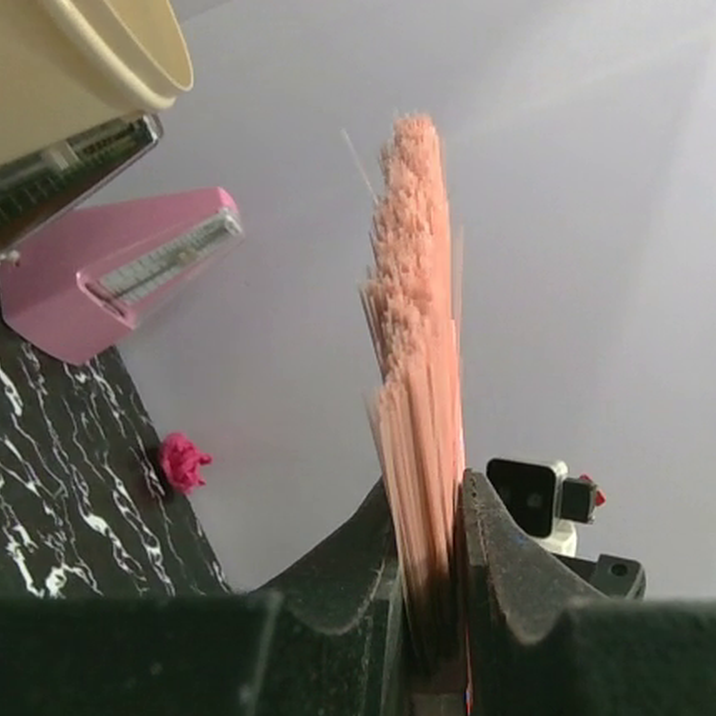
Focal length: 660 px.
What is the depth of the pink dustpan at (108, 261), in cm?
54.7
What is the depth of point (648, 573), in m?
0.746
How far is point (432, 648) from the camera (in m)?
0.105
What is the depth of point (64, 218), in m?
0.561
